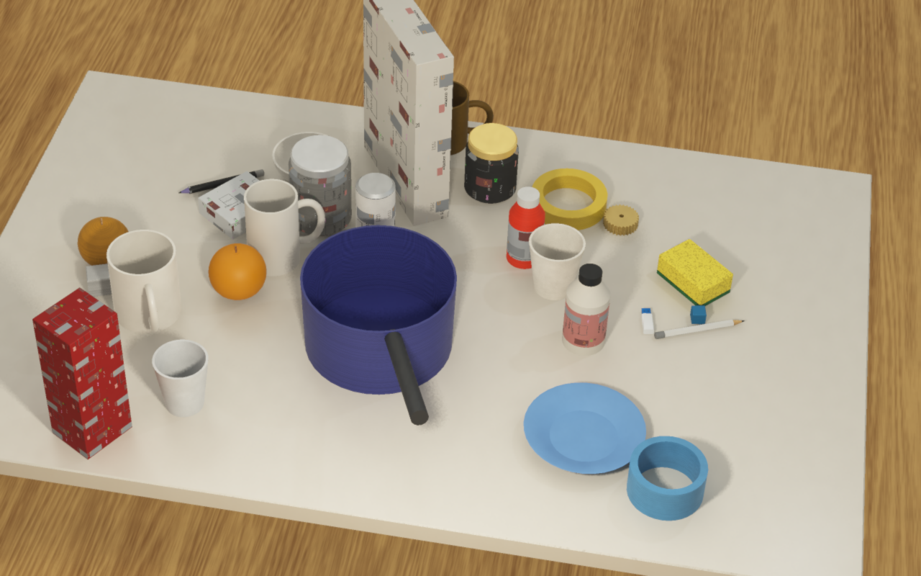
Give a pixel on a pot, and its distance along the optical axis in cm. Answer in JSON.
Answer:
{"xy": [379, 299], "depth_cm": 252.0}

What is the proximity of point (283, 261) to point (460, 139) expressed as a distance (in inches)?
14.20

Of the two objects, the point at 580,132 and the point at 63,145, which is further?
the point at 580,132

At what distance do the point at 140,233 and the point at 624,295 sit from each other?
65.3 cm

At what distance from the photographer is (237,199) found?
2.619 m

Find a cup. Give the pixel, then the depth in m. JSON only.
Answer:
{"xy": [181, 376], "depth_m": 2.377}

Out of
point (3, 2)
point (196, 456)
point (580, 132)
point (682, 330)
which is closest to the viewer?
point (196, 456)

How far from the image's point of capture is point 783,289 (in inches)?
100.97

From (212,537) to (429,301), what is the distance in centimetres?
80.4

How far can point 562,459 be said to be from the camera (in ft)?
7.594

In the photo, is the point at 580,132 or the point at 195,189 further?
the point at 580,132

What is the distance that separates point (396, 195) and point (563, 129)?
1.300m

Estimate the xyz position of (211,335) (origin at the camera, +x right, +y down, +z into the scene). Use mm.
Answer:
(-328, 63, 2465)

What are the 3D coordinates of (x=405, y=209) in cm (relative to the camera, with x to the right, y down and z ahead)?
(-7.8, -11.1, 264.8)

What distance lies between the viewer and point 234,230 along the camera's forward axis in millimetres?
2593

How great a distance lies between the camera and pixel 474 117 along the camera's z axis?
393.6 centimetres

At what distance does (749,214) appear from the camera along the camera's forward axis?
2.676 m

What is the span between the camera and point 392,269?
2.508 metres

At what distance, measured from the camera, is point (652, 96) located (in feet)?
13.144
